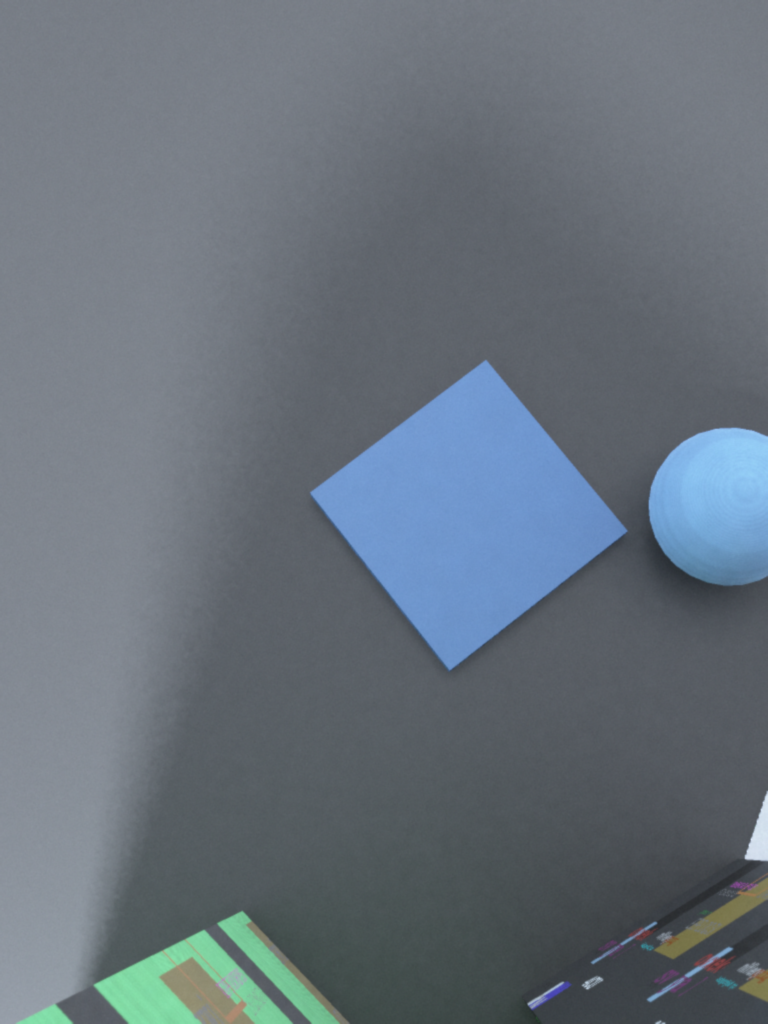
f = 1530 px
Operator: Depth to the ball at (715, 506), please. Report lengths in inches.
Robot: 13.1 inches.
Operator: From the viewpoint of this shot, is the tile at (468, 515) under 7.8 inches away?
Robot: No.
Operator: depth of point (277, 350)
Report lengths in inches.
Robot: 14.9 inches.
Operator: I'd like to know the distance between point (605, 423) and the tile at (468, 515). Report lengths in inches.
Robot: 1.6 inches.
